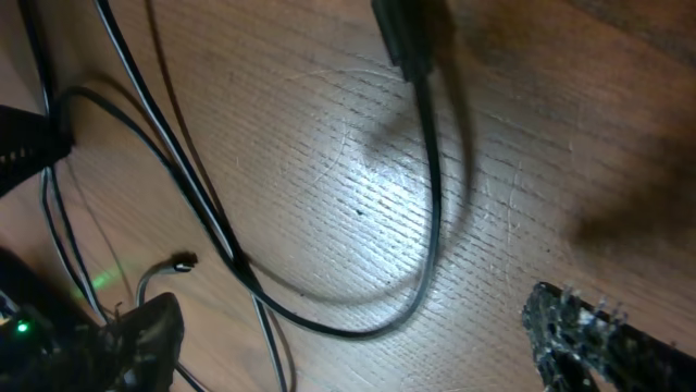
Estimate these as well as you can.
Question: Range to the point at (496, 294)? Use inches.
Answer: The camera is 4.9 in from the point at (496, 294).

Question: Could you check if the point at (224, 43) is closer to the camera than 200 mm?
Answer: yes

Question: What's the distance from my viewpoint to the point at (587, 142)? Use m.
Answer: I'd say 0.092 m.

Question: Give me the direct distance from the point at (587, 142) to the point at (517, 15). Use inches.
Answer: Just about 1.5 in.

